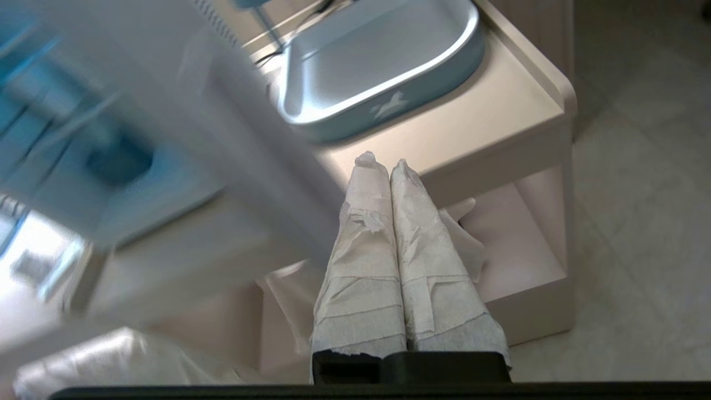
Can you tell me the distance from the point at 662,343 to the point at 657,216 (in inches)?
14.90

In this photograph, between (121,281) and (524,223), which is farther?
(524,223)

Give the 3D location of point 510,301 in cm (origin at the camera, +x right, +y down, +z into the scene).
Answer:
(34.9, 22.5, 81.4)

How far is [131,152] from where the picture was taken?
0.667m

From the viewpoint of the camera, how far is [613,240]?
1.114m

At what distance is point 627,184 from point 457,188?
1015 millimetres

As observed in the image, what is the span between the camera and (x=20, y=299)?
2.443 feet

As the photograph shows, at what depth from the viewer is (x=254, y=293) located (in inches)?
41.76

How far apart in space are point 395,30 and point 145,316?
70.4cm

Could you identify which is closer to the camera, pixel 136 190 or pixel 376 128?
pixel 376 128

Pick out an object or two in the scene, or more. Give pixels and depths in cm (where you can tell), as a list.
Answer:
- blue-grey tray (383, 61): 64.8 cm
- open door (233, 128)

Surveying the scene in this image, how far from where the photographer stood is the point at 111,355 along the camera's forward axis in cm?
102.2

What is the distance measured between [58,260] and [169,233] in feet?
1.082

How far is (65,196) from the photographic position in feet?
2.035

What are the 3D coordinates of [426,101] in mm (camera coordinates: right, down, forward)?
(103, -146, 529)

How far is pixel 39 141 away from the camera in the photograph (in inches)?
23.85

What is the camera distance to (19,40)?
59.7cm

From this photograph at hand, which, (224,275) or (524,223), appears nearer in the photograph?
(224,275)
